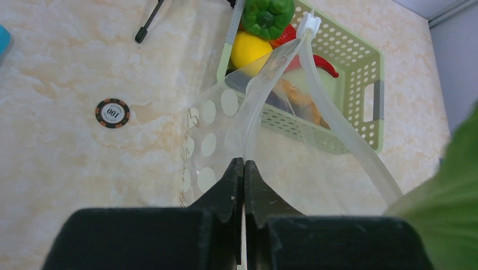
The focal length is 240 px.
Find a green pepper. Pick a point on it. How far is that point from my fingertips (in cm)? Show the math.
Where the fingertips would meet: pixel (242, 166), depth ≈ 14.9 cm
Green pepper: pixel (268, 11), depth ≈ 32.7 cm
Ahead = object depth − fingertip depth = 32.7 − 14.9 = 17.8 cm
Right of the fingertips ≈ 3.4 cm
Down from the fingertips ≈ -18.6 cm
Straight-line distance = √(ahead² + right² + down²) = √(17.8² + 3.4² + (-18.6)²) = 26.0 cm
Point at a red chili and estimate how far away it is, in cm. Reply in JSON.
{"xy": [324, 62], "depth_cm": 47.8}
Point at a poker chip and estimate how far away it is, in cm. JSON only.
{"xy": [112, 113], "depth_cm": 31.2}
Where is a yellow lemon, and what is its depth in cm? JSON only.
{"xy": [251, 49], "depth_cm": 35.8}
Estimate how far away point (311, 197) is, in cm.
41.6
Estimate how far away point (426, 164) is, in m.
0.586
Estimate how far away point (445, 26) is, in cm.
76.6
